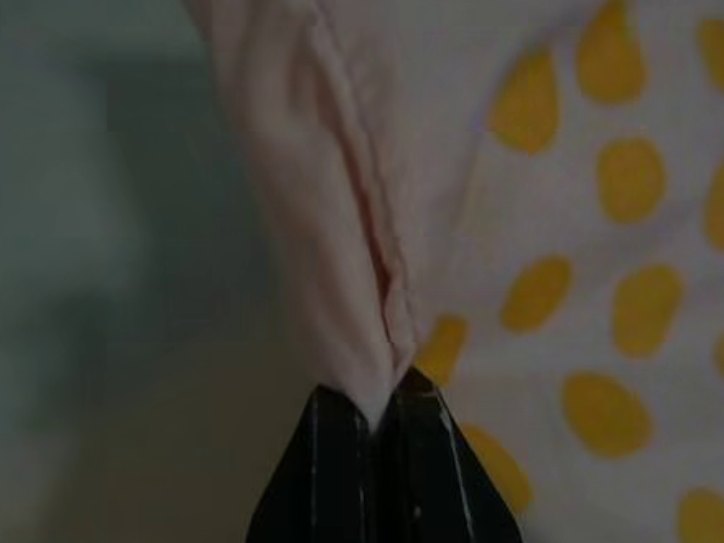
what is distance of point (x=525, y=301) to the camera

It's 0.130 m away.

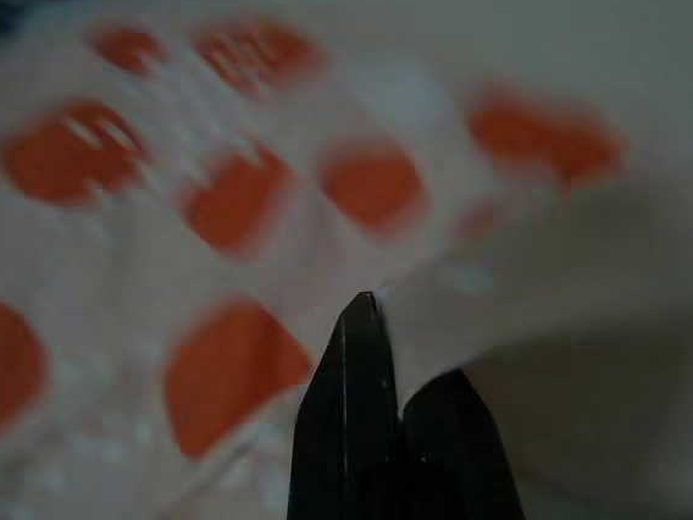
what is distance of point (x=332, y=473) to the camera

It's 0.066 m away.

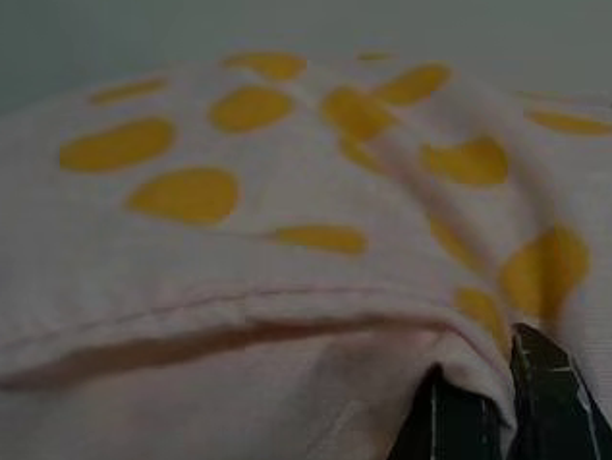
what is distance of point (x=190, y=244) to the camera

It's 0.102 m away.

